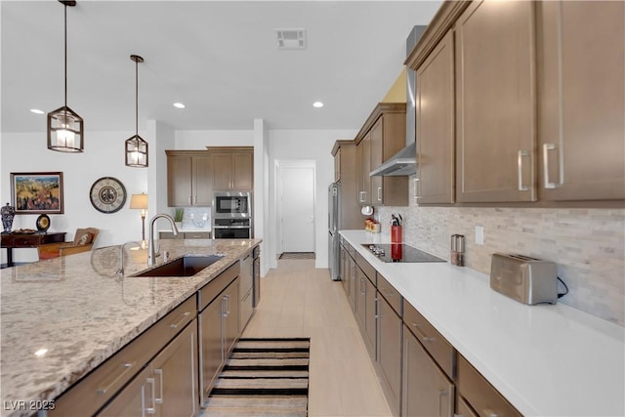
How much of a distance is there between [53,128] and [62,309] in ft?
5.69

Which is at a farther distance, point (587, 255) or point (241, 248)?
point (241, 248)

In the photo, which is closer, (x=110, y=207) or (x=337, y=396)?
(x=337, y=396)

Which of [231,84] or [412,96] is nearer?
[412,96]

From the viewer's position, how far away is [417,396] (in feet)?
4.02

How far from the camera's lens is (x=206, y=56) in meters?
2.87

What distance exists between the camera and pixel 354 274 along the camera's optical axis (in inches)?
119

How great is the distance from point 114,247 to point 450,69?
10.4 feet

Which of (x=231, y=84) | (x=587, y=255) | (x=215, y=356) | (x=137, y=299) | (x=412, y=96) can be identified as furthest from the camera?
(x=231, y=84)

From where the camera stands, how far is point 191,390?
58.4 inches

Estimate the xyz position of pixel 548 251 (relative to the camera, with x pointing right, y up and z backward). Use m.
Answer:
(1.04, -0.19, -1.20)

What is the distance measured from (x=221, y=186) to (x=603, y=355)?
16.8 feet

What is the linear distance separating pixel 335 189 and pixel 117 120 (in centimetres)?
424

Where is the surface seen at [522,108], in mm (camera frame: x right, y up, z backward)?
(713, 337, -923)

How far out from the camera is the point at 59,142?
6.89 feet

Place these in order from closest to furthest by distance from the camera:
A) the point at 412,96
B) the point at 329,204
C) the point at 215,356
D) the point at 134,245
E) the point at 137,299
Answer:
1. the point at 137,299
2. the point at 215,356
3. the point at 412,96
4. the point at 134,245
5. the point at 329,204

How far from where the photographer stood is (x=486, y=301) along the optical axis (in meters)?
1.19

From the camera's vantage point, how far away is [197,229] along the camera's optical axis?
5430mm

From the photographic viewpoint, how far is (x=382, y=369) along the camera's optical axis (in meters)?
1.86

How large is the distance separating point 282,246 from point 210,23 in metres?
5.68

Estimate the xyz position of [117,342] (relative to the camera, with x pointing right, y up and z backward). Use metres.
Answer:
(-0.61, -0.42, -0.85)

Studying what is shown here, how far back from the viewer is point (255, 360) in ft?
7.59

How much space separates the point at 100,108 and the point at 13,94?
3.19 ft
